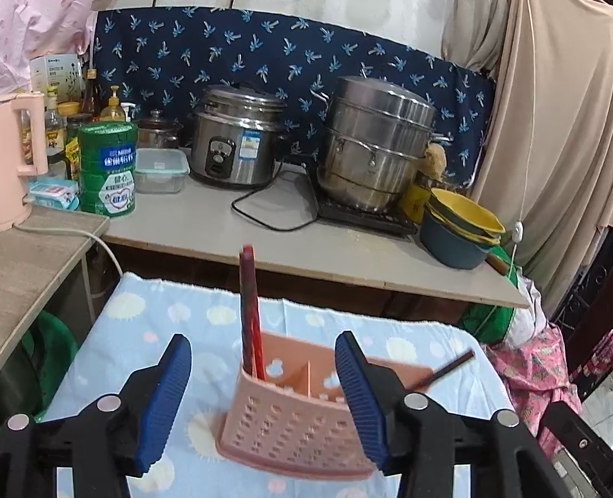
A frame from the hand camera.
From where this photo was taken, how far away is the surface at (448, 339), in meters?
0.581 meters
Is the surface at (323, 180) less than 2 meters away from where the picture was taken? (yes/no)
yes
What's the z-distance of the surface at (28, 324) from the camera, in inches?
11.6 inches
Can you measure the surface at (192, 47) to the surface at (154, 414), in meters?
1.100 meters
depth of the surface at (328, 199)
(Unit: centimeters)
83.2 centimeters
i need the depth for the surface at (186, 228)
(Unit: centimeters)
62.6 centimeters
